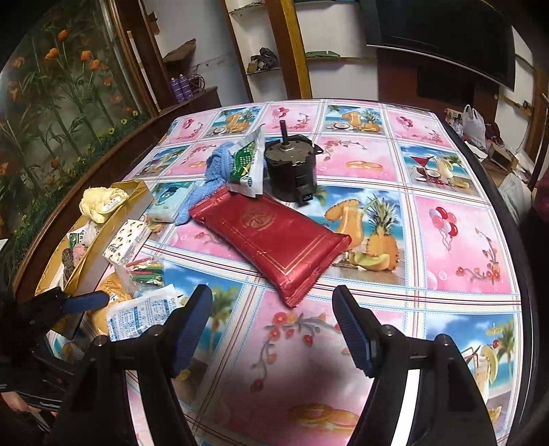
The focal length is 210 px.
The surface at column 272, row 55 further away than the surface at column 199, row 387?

Yes

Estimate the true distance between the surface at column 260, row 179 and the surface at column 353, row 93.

56.7 in

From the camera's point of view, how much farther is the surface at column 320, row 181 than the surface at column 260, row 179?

1.9 in

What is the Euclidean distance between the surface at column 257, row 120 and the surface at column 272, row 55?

44.2 in

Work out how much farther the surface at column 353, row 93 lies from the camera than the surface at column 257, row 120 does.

28.3 in

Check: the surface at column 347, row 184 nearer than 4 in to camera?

No

